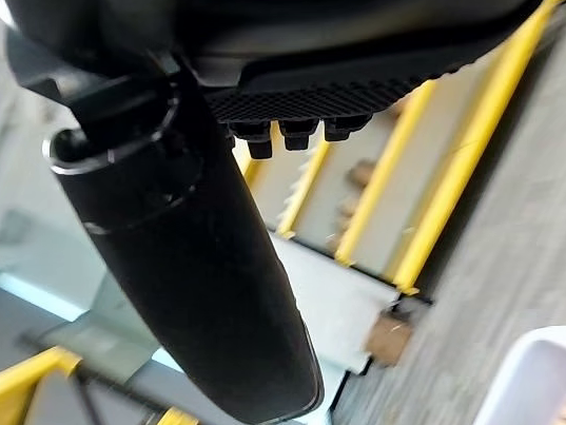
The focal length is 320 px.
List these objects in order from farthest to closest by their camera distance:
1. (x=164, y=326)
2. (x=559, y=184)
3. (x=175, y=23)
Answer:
(x=559, y=184) → (x=164, y=326) → (x=175, y=23)

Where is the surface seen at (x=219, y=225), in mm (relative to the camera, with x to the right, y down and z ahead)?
(-12, 2, 60)

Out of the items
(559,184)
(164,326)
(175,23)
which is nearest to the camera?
(175,23)

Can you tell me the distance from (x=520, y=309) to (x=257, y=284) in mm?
1350

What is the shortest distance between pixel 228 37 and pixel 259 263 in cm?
4.2

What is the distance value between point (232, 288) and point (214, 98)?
0.04 m

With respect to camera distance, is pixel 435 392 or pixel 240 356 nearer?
pixel 240 356

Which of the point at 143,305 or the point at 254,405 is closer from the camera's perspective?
the point at 143,305

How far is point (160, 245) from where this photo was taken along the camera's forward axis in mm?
57

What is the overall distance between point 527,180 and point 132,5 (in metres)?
1.67

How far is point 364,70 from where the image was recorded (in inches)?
2.16

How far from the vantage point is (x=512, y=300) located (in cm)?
115.8

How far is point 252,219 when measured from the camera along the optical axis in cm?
6.8

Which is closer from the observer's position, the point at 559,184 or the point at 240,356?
the point at 240,356

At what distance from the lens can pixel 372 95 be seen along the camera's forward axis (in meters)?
0.07

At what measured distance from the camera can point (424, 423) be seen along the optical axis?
129.5 cm

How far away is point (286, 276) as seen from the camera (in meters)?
0.08

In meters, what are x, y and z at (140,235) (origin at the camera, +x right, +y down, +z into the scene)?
(-0.025, 0.004, 0.055)

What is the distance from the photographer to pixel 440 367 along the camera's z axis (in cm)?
136.7

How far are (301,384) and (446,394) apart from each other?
4.908 ft

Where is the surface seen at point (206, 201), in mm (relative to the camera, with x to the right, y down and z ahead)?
(-14, -2, 57)

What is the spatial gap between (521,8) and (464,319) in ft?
5.17

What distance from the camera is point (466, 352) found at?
1260 millimetres
